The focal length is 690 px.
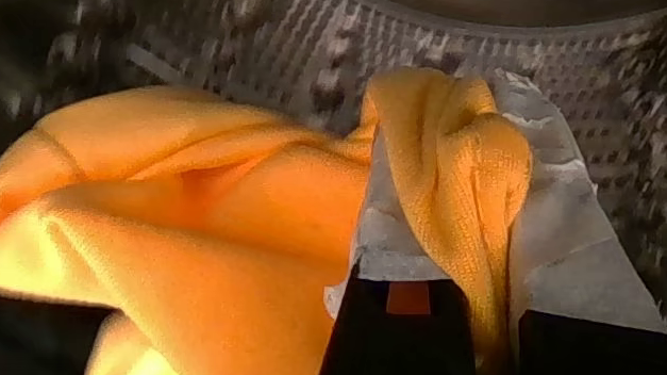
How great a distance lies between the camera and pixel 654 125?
471mm

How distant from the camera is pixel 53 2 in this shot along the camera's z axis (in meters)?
0.390

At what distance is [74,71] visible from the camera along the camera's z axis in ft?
1.299

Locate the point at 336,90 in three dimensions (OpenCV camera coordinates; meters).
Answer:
(0.003, -0.075, 0.522)

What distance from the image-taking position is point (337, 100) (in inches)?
20.33

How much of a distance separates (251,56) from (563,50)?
0.263 meters

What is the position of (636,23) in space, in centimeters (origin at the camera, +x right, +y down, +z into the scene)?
(25.6, -13.8, 54.6)

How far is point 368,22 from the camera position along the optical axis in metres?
0.576

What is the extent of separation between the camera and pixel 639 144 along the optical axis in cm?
46.3

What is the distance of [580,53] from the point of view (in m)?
0.552

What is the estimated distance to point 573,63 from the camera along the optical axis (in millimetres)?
549

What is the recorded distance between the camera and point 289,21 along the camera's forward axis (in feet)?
1.763

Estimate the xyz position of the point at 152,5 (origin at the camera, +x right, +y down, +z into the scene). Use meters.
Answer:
(-0.120, -0.122, 0.463)
